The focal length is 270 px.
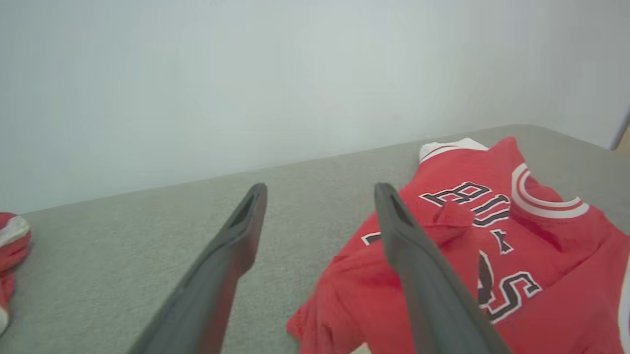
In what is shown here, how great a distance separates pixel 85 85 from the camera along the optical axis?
42.2cm

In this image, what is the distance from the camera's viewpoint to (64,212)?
0.330 m

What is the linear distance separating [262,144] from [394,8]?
38.1cm

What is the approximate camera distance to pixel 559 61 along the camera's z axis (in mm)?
730

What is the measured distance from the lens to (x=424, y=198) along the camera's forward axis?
10.35 inches

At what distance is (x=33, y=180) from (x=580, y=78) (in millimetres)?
1405

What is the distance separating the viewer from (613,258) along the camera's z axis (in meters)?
0.214

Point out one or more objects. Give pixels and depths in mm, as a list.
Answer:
- jersey (494, 260): 208 mm

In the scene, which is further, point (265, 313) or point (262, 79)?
point (262, 79)

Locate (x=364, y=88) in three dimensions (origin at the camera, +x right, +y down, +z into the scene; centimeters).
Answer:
(10.9, -19.1, 58.0)

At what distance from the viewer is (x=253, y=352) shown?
0.172 m

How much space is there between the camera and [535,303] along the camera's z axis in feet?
0.619

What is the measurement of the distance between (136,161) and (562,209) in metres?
0.628

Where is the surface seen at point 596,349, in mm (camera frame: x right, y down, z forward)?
(181, 111, 154)

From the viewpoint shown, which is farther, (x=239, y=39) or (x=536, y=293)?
(x=239, y=39)

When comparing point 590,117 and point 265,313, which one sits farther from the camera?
point 590,117

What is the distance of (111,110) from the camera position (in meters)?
0.448

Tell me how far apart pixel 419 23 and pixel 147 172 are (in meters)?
0.628
